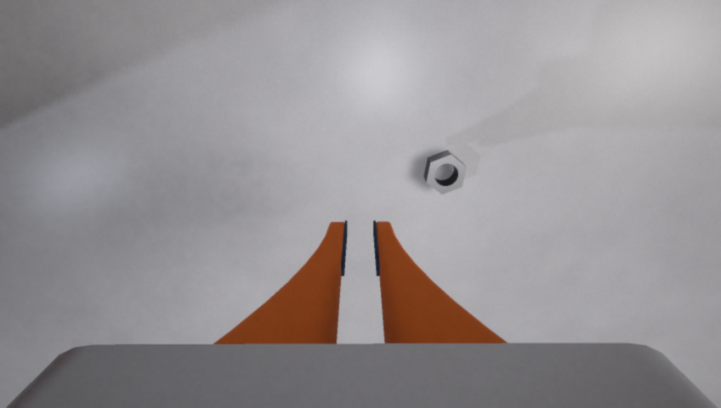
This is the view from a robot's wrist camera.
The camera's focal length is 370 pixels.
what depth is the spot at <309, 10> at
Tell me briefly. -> Looks like 5.8 inches.
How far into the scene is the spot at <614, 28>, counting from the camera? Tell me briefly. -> About 5.8 inches.
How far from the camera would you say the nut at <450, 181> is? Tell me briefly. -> About 6.6 inches from the camera.
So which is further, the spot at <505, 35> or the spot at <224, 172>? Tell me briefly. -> The spot at <224, 172>, I'd say.
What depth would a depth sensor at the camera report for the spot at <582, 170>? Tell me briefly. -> 6.7 inches or so.
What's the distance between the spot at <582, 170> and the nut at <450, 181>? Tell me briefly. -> Just about 2.4 inches.
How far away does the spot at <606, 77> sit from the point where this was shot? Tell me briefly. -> Close to 6.1 inches.
